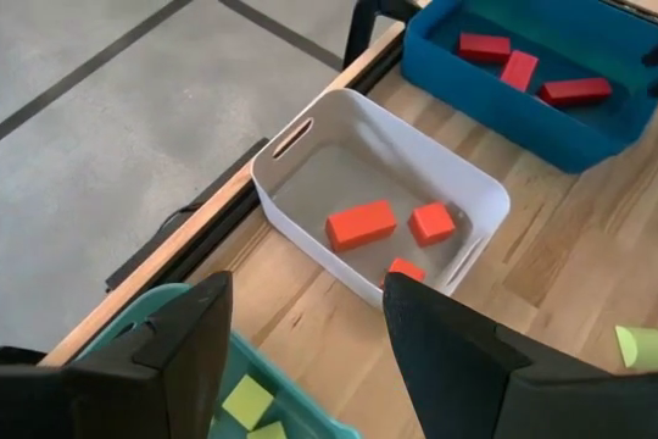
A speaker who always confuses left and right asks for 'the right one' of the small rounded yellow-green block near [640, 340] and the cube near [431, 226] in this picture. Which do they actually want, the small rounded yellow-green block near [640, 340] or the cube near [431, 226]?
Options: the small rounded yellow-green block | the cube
the cube
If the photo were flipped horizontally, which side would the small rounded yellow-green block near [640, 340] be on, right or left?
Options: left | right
left
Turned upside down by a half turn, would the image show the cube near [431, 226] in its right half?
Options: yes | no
no
